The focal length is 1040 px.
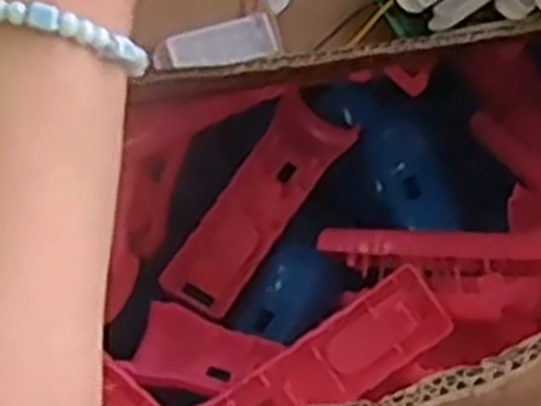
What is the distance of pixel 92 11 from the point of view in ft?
1.111

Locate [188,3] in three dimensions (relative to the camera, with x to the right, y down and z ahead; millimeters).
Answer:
(-51, -128, 698)

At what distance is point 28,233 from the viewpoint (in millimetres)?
319

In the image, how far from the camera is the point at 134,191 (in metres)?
0.617

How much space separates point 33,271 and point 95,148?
44 millimetres

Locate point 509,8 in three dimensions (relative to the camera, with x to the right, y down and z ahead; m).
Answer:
(0.123, -0.101, 0.535)

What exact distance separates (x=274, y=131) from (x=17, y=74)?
12.90 inches

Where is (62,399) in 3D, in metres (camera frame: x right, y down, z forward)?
(-0.061, 0.059, 0.319)

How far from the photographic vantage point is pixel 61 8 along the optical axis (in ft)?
1.087

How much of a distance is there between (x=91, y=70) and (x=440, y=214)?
13.46 inches

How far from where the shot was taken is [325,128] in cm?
67.4

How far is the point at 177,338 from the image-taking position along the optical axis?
1.917 ft

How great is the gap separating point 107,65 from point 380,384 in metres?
0.255

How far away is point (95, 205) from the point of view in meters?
0.334

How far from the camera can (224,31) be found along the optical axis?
1.715ft

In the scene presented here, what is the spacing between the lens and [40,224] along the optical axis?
1.052 ft

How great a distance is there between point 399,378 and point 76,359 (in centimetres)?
24.0
